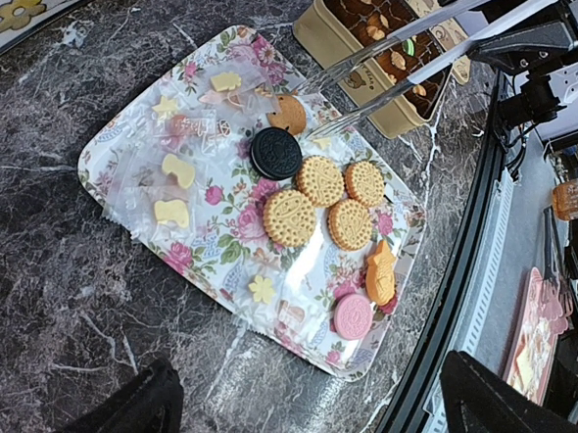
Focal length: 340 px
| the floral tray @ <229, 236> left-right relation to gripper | left |
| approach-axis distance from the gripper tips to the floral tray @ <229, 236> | 0.156 m |
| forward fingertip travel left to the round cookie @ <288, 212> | 0.182 m |
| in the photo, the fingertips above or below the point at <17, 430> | above |
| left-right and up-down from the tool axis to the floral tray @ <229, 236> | 0.061 m left and 0.041 m down |
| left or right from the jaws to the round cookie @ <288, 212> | left |
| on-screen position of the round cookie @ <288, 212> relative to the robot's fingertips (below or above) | above |
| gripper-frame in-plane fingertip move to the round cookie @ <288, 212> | 0.017 m left and 0.033 m down |
